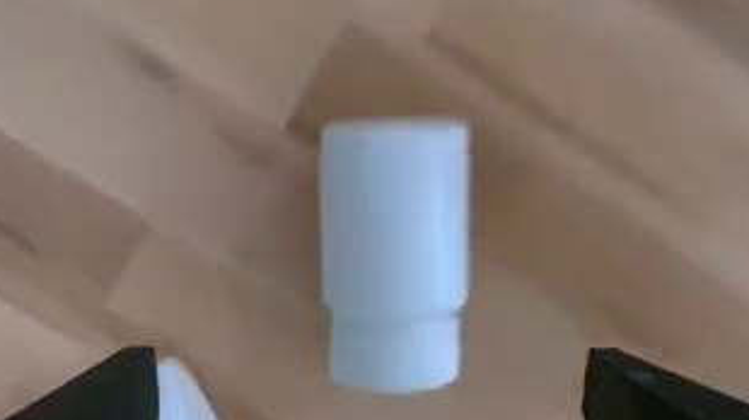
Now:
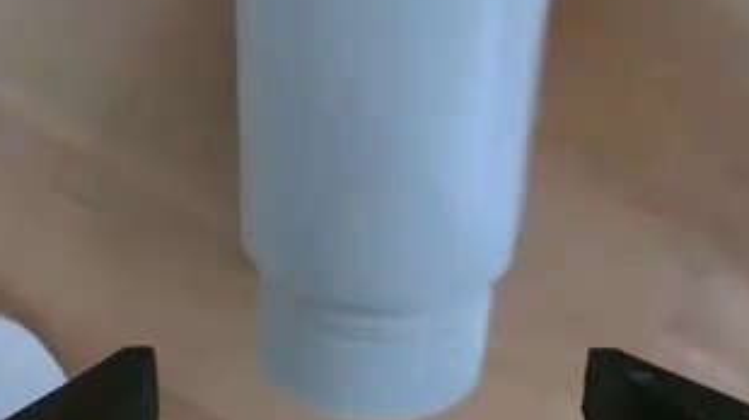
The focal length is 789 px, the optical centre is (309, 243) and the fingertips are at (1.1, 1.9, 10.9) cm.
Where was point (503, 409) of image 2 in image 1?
out of view
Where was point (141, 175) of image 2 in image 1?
[263, 282]
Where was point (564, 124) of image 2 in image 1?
[495, 250]
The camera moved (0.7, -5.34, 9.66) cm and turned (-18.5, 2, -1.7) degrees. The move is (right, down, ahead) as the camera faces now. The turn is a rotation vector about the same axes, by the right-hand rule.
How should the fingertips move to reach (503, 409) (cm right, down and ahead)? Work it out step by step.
Match in image 1: out of view, so can't triangulate
Estimated depth ≈ 15.9 cm
Right of the camera = (x - centre x) * depth / focal length = (503 - 309) * 15.9 / 789 = 3.9 cm
Down from the camera = (y - centre y) * depth / focal length = (409 - 243) * 15.9 / 789 = 3.3 cm
Offset = (right, down, depth) - fingertips = (3.9, 3.3, 15.9) - (1.1, 1.9, 10.9) = (2.8, 1.4, 5.0) cm
If I closed now, would that point be between the fingertips? no
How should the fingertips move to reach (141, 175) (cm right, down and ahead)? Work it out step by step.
Match in image 1: (263, 282)
Lens distortion: small
Corrected for the turn = (263, 282) rotated by (18.5, -2, 1.7) degrees = (236, 20)
Disparity in y = 20 - 175 = -155 px
Pixels from centre = 20 - 243 = -223 px
Depth = (focal length * move down - pixels from centre * move ahead) / disparity = (789 * (-5.34) - (-223) * 9.66) / (-155) = (-4213.26 - (-2154.18)) / (-155) = -2059.08 / (-155) = 13.3 cm
Right of the camera = (x - centre x) * depth / focal length = (141 - 309) * 13.3 / 789 = -2.8 cm
Down from the camera = (y - centre y) * depth / focal length = (175 - 243) * 13.3 / 789 = -1.1 cm
Offset = (right, down, depth) - fingertips = (-2.8, -1.1, 13.3) - (1.1, 1.9, 10.9) = (-3.9, -3.0, 2.4) cm
If I closed now, would that point be between the fingertips? no
